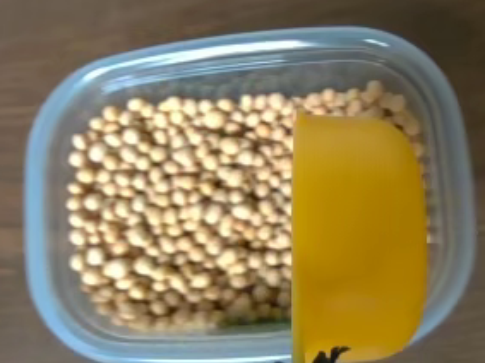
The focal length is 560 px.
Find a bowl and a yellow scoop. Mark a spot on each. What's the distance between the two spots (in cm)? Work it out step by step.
Bowl: pixel (302, 60), depth ~ 21.3 cm
Yellow scoop: pixel (359, 208), depth ~ 11.3 cm
Difference in the image plane ~ 5.9 cm
Depth difference = 21.3 - 11.3 = 10.0 cm
Straight-line distance = sqrt(difference in the image plane**2 + depth difference**2) = sqrt(5.9**2 + 10.0**2) = 11.6 cm
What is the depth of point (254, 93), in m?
0.226
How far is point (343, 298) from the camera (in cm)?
11.5
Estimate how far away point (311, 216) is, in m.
0.112
